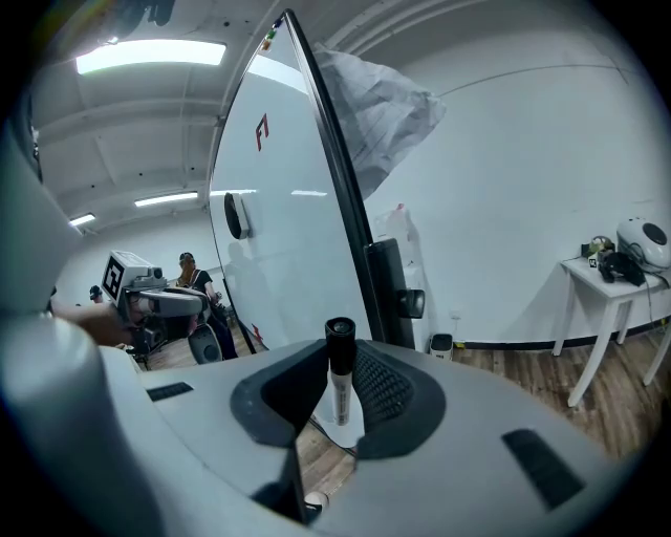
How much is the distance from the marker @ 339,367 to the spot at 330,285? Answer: 10.4 centimetres
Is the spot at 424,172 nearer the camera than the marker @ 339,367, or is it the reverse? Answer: the marker @ 339,367
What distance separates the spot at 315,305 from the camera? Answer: 22.8 centimetres
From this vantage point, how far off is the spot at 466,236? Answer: 96.8 centimetres
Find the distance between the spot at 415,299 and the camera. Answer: 12.2 centimetres
